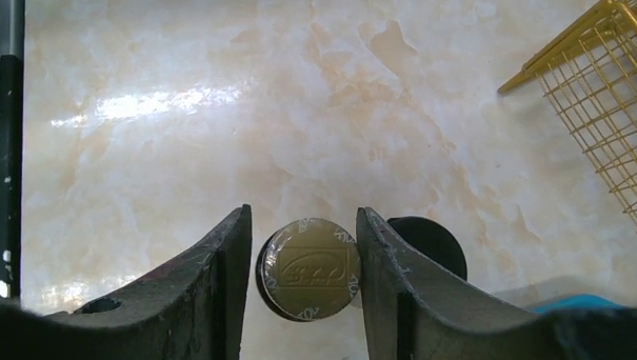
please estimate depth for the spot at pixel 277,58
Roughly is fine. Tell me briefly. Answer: Roughly 30 cm from the viewpoint.
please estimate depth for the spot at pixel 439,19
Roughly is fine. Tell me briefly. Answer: Roughly 32 cm from the viewpoint.
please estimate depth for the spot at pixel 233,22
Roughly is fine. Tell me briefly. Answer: Roughly 31 cm from the viewpoint.
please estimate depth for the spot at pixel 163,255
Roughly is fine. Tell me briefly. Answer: Roughly 27 cm from the viewpoint.
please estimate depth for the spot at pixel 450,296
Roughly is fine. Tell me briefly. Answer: Roughly 8 cm from the viewpoint.
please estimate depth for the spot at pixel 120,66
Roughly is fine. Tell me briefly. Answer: Roughly 29 cm from the viewpoint.
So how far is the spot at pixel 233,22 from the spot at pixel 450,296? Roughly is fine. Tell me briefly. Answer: Just about 27 cm.
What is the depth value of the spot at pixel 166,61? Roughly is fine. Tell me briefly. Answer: Estimated at 30 cm.
